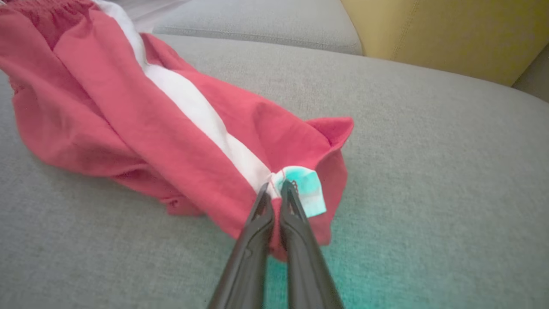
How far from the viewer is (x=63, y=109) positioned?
10.9cm

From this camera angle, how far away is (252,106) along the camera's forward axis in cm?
12.1

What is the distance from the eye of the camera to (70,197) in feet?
0.406

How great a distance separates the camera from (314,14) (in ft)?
1.885

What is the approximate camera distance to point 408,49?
1.409 feet

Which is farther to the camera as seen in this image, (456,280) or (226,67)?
(226,67)

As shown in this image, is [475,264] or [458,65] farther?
[458,65]

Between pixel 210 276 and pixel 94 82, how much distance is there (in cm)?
12.8

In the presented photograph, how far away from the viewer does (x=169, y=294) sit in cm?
9.8

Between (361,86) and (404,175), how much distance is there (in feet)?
0.417

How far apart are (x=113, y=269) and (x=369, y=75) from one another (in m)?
0.303

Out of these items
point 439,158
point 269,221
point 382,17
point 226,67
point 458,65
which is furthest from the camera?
point 382,17

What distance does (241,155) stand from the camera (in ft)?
0.358

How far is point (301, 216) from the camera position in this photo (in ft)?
0.258

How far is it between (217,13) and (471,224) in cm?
64.8

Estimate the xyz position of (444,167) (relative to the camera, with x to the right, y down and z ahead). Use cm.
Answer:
(12.8, -0.3, 15.7)

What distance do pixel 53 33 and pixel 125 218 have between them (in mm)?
161

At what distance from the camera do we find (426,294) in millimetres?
104

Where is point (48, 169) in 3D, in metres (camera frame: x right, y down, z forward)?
(-0.151, -0.002, 0.134)

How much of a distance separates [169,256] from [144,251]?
0.014 meters

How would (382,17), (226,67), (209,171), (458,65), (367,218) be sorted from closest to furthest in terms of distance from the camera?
(209,171) < (367,218) < (226,67) < (458,65) < (382,17)

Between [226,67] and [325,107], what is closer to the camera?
[325,107]

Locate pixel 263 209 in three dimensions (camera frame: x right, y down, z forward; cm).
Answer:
(-0.4, 1.5, 8.7)
